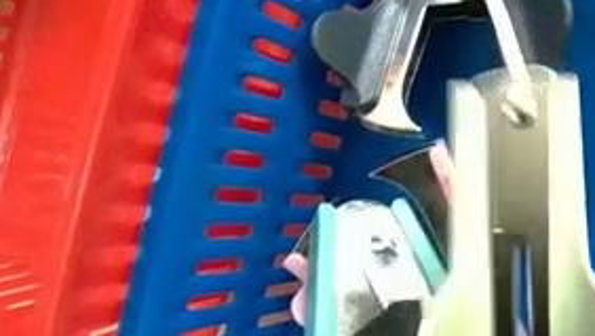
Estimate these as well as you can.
The range offset of the light-blue stapler located at (366, 260) beyond the pale staple remover located at (505, 241) is 3.7 cm.
Between the light-blue stapler located at (366, 260) and the pale staple remover located at (505, 241), the distance is 4.1 cm.
From where the picture was taken, the surface at (22, 121) is about 20.6 cm away.
The z-distance from the camera to the surface at (182, 248) is 12.8 cm.
The camera is separated from the surface at (220, 324) by 14.2 cm.
